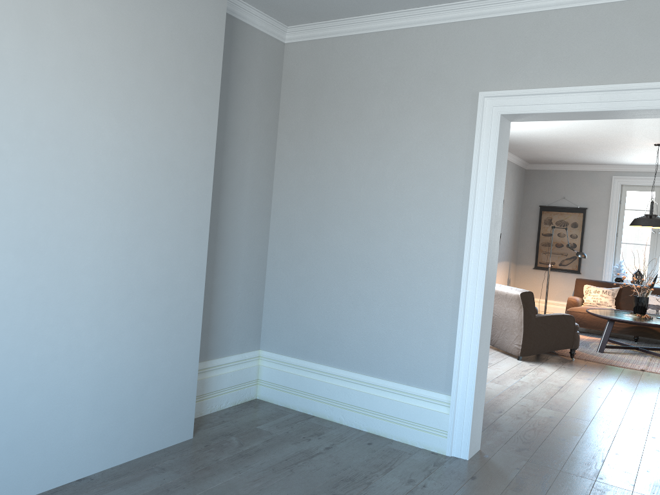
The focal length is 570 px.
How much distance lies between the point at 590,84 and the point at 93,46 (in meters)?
2.55

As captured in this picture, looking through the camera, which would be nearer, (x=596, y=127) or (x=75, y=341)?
(x=75, y=341)

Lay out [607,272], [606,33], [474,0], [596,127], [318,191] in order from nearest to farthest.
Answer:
[606,33]
[474,0]
[318,191]
[596,127]
[607,272]

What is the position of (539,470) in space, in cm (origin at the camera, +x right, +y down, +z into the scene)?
(123, 133, 336)

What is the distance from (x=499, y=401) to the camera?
4721 millimetres

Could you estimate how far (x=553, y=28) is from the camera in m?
3.22

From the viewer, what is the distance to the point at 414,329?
3.64m

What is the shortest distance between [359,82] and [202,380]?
2261mm

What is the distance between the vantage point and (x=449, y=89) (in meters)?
3.55

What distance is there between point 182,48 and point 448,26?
5.36 ft

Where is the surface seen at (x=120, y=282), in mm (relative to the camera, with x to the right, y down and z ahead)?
(-1053, 195, 2877)

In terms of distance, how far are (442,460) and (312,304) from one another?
1.35 meters

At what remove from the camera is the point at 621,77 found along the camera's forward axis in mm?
3036

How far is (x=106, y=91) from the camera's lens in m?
2.72

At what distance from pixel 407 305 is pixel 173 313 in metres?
1.45

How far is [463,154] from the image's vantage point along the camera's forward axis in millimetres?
3491

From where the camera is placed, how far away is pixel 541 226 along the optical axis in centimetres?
1013

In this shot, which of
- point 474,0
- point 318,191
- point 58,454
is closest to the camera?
point 58,454

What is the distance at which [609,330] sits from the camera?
7.30 m

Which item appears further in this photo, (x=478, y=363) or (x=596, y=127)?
(x=596, y=127)

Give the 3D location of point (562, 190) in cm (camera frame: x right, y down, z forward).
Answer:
(406, -93, 999)

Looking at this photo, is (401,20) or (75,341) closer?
(75,341)

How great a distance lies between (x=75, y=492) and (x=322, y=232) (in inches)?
85.4
